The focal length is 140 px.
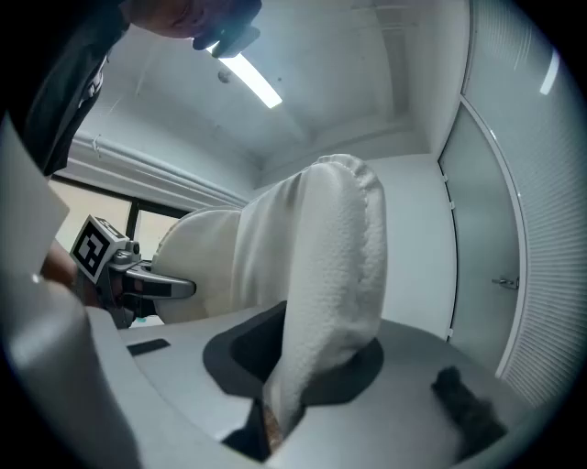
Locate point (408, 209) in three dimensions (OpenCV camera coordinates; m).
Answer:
(1.388, -0.287, 1.397)

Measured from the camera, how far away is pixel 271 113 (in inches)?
75.42

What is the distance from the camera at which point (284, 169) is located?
2.708 metres

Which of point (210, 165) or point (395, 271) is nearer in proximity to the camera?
point (395, 271)

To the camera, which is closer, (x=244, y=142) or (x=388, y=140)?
(x=388, y=140)

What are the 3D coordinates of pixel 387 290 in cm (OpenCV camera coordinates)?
(109.9, 69.0, 139.0)

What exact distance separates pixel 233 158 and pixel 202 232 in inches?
116.23

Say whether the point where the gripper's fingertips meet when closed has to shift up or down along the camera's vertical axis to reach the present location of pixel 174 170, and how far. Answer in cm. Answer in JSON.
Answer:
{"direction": "up", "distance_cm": 82.5}

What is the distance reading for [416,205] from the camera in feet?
4.406

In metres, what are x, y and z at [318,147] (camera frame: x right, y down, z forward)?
(0.455, -1.618, 2.371)

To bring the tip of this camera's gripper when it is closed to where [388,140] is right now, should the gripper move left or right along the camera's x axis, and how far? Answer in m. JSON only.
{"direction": "right", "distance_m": 1.531}

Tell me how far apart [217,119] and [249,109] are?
24.11 inches

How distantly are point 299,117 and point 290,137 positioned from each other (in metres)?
0.489

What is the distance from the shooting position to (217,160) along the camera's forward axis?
2.217 metres

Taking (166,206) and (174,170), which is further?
(166,206)

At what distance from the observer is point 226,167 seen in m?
2.380

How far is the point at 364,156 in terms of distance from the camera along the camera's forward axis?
1.947 m

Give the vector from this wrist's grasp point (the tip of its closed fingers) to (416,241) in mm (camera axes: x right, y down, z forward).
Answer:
(1425, 47, 1193)

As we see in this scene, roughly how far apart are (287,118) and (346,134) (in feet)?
3.547

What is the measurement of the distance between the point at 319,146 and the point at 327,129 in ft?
1.357

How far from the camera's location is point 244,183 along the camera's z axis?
276.3 cm

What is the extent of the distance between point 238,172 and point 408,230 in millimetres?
3067

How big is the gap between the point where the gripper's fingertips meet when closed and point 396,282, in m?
1.808

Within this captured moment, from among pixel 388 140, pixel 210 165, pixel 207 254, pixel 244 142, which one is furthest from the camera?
pixel 244 142

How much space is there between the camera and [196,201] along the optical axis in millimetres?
2025

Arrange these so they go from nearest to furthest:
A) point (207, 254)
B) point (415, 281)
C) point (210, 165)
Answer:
point (207, 254) < point (415, 281) < point (210, 165)

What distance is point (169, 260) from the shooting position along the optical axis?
0.157m
